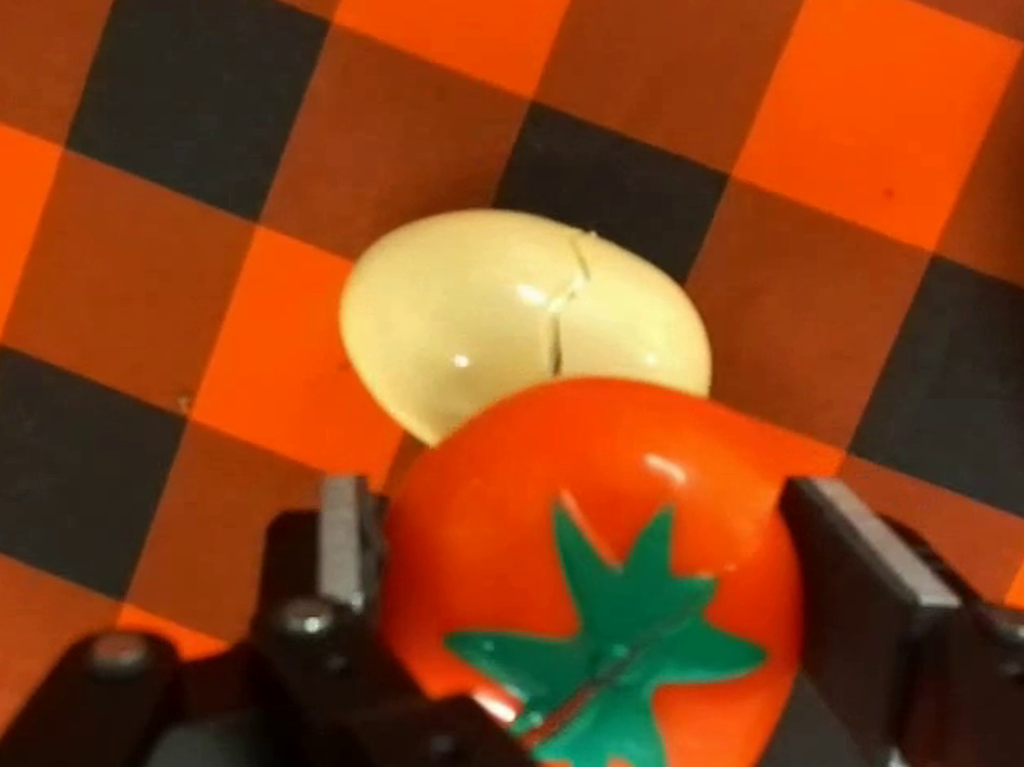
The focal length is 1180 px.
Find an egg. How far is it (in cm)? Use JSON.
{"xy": [491, 304], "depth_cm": 18.9}
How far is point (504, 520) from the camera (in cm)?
14.8
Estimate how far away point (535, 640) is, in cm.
14.4
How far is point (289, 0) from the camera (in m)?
0.22
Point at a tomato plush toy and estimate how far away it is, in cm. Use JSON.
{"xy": [591, 603], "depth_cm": 14.4}
